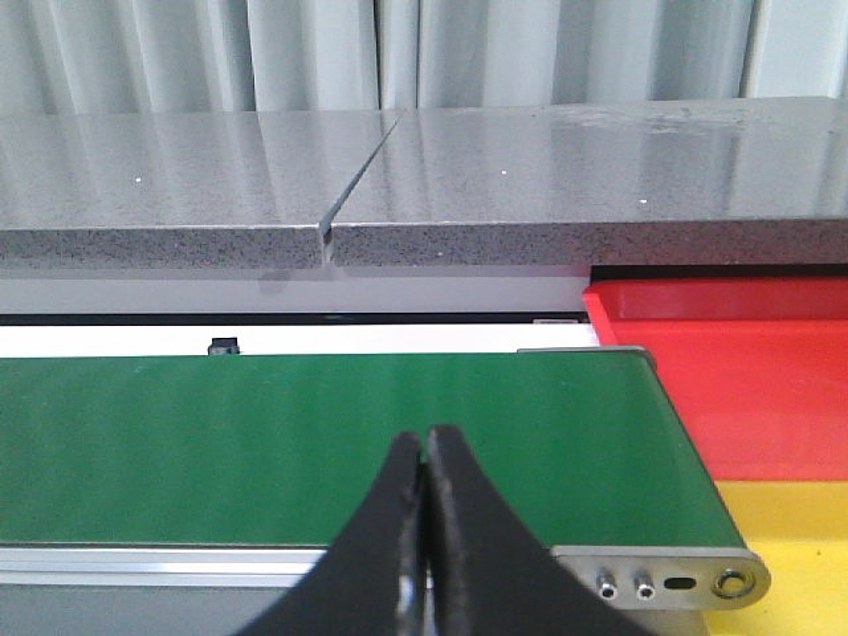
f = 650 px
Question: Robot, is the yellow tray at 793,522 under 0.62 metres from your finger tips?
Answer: yes

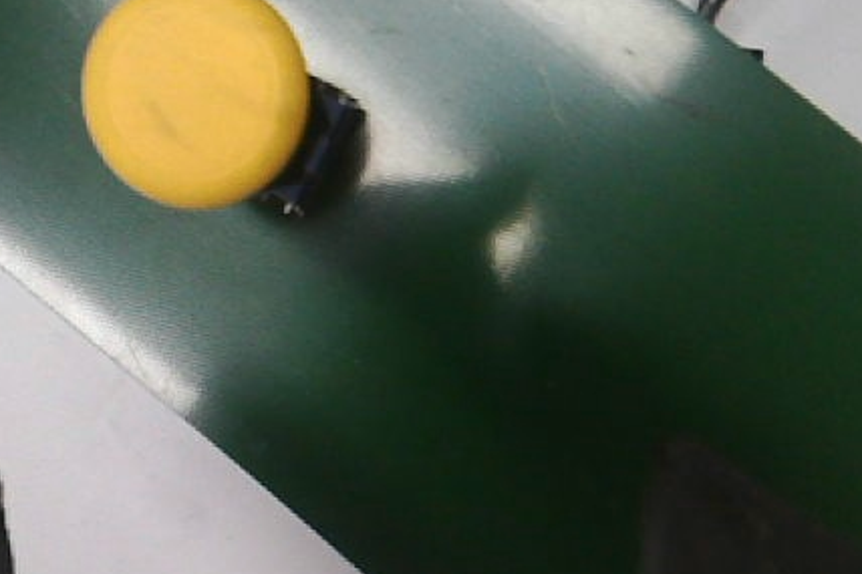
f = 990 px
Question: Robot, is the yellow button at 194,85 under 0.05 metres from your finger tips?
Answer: no

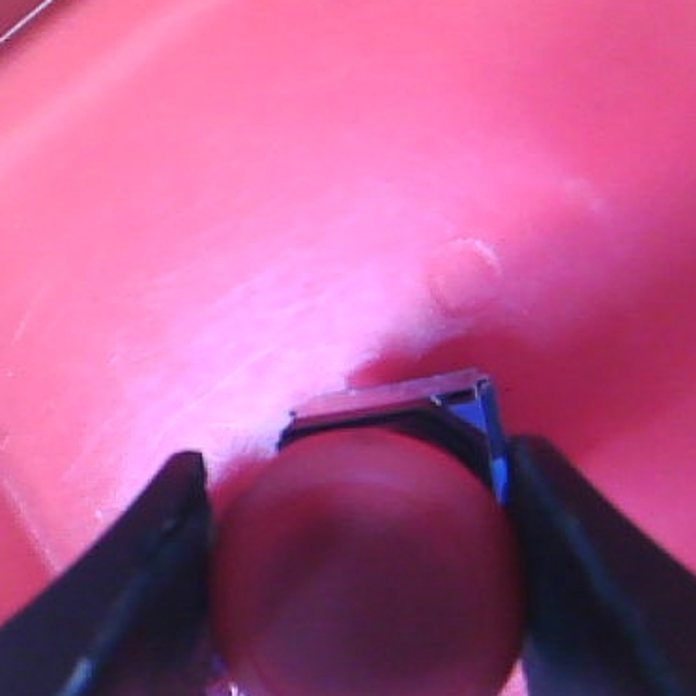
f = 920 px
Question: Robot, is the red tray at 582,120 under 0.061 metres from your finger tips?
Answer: no

